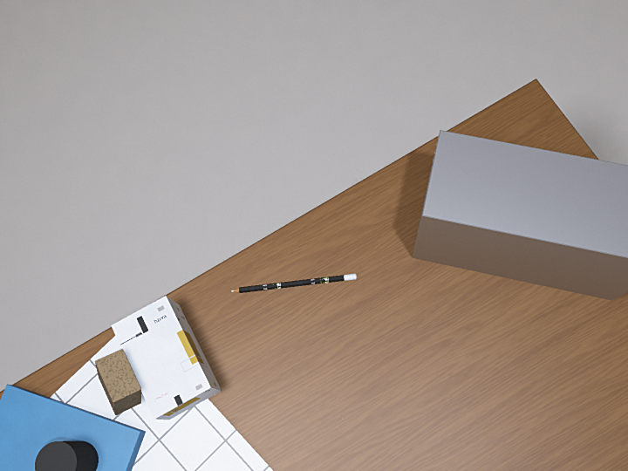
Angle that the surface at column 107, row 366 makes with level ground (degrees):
19
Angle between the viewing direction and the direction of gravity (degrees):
16
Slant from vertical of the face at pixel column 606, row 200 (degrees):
90
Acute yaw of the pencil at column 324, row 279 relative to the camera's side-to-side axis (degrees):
6
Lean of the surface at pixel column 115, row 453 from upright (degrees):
90
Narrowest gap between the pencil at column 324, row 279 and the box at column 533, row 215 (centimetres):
7
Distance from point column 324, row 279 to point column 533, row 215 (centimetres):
26
